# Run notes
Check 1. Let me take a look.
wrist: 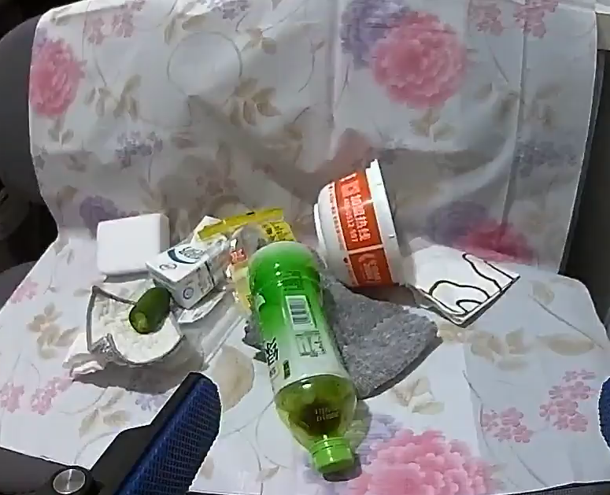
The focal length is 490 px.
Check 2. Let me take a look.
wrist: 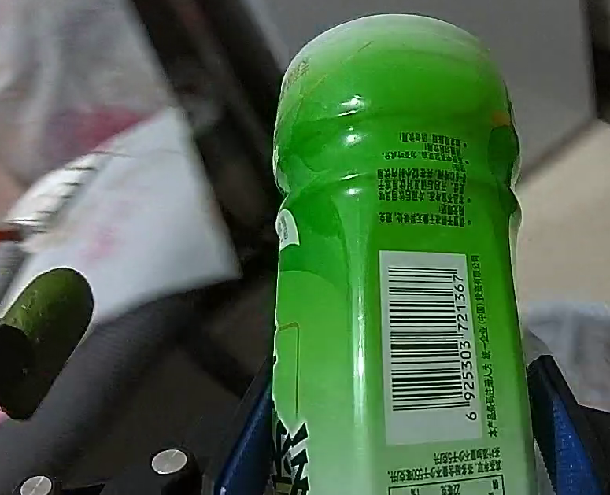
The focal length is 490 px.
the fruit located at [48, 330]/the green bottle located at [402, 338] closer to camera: the green bottle
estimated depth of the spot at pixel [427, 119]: 11 cm
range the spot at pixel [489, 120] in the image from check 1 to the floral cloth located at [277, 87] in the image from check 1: 24 cm
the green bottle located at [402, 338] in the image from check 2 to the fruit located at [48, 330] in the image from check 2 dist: 13 cm
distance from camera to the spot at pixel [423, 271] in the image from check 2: 10 cm
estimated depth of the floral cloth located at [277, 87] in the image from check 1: 54 cm
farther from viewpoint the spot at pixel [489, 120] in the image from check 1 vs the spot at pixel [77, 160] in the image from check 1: the spot at pixel [77, 160] in the image from check 1
